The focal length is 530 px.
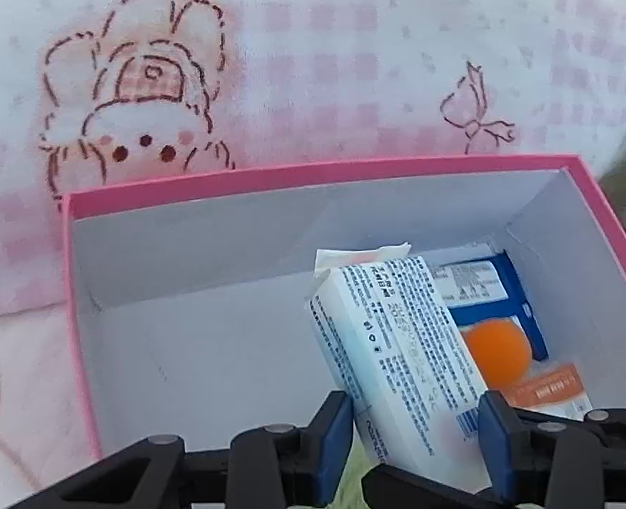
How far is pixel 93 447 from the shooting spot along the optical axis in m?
0.151

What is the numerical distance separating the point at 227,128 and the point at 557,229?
21.2 centimetres

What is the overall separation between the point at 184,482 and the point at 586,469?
0.239 ft

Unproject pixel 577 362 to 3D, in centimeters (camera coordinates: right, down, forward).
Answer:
(17.0, 7.0, 31.3)

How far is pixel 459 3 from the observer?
29.6 centimetres

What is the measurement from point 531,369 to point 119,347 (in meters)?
0.245

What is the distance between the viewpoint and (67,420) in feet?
0.820

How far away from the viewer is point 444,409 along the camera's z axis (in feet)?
0.493

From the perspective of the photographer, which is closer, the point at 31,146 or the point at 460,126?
the point at 31,146

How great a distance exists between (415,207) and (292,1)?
13.3cm

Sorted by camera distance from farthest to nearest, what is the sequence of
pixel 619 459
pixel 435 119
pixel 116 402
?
pixel 435 119, pixel 116 402, pixel 619 459

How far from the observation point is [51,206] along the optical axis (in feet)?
0.798

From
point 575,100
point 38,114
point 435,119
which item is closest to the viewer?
point 38,114

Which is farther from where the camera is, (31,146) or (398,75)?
(398,75)

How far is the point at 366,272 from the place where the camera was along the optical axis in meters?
0.162

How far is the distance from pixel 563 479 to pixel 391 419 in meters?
0.074

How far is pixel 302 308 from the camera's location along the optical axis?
0.317 meters

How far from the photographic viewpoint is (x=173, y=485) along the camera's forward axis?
3.33 inches

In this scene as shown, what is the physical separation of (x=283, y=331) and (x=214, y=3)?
0.600ft

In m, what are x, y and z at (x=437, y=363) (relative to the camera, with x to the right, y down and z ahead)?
(0.037, 0.033, 0.157)

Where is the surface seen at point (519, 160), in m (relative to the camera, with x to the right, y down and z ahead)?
(0.115, -0.054, 0.283)

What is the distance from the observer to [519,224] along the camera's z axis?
1.148ft

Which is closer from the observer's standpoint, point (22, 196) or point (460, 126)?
point (22, 196)
